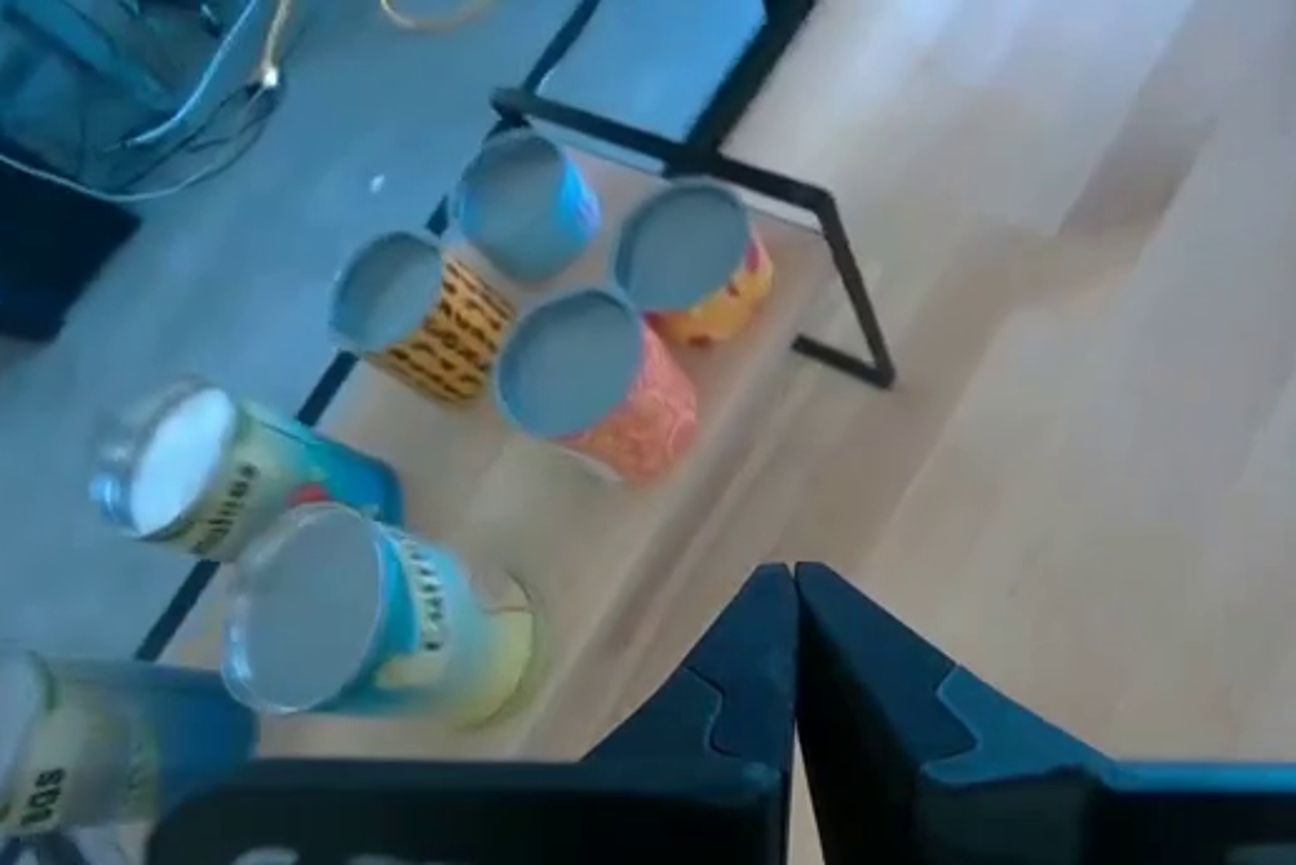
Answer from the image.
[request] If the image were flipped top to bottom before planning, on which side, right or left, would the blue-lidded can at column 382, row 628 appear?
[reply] left
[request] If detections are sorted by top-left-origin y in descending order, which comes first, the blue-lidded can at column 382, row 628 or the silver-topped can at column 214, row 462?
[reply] the blue-lidded can
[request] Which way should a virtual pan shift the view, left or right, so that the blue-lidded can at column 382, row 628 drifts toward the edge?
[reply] right
